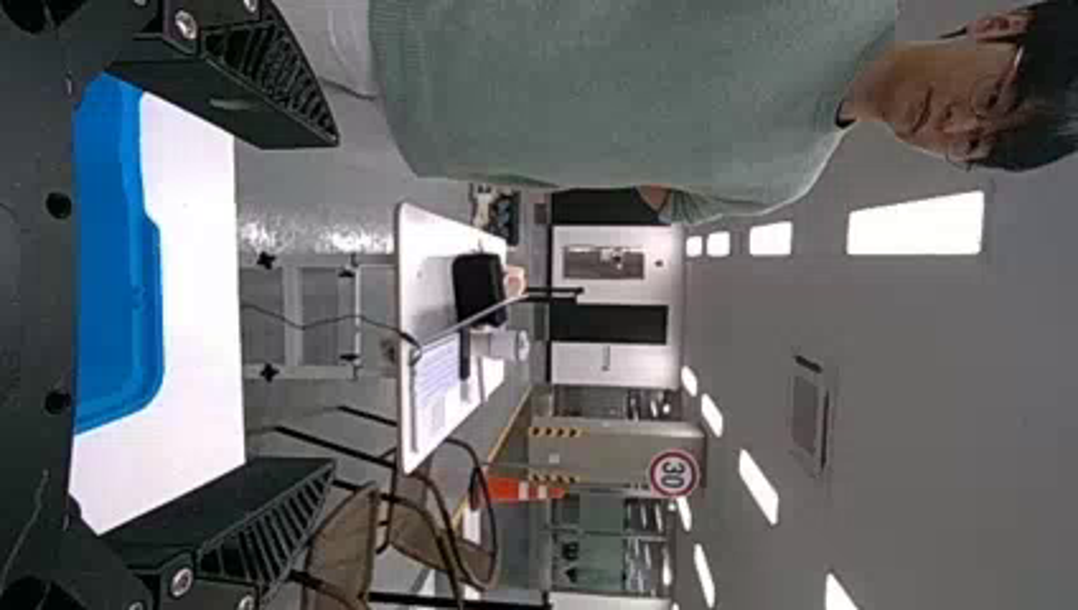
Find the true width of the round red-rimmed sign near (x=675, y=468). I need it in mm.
It measures about 435 mm.
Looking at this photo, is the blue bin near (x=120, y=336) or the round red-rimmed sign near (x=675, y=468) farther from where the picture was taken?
The round red-rimmed sign, by depth.
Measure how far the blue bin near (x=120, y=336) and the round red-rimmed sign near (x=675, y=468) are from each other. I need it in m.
Around 4.98 m, point to point.
